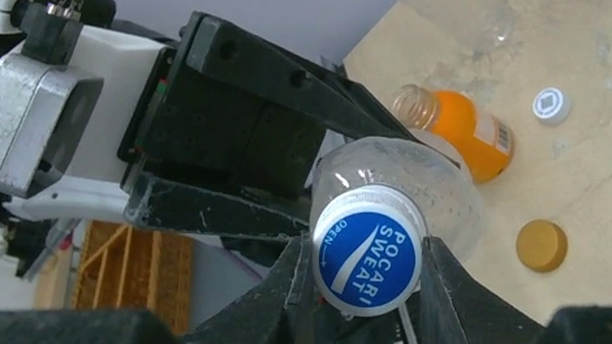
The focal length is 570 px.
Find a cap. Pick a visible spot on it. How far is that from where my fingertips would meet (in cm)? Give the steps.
Where the fingertips would meet: pixel (370, 249), depth ≈ 14.6 cm
Cap: pixel (371, 229), depth ≈ 14.3 cm
Forward = object depth - fingertip depth = 14.3 - 14.6 = -0.3 cm
Right of the fingertips ≈ 0.0 cm
Down from the fingertips ≈ -0.6 cm
Distance = √(forward² + right² + down²) = √((-0.3)² + 0.0² + (-0.6)²) = 0.7 cm
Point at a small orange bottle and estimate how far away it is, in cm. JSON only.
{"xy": [440, 112], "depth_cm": 45.9}
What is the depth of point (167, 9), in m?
0.70
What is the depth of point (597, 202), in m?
0.43
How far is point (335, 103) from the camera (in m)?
0.24
